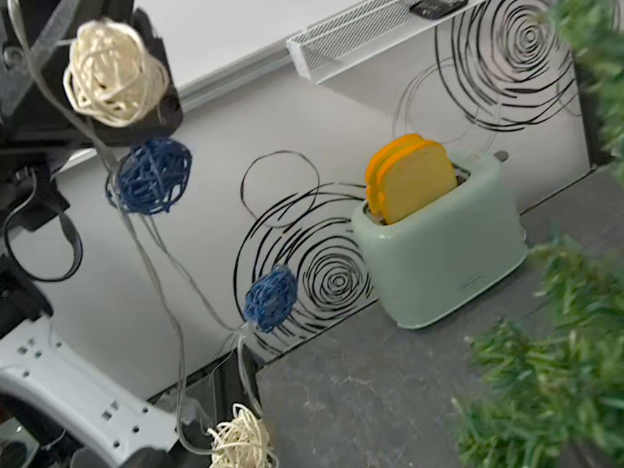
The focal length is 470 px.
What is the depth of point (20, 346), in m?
0.45
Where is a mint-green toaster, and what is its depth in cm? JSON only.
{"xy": [437, 257], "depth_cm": 62.9}
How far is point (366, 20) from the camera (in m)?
0.65
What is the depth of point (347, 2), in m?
0.69
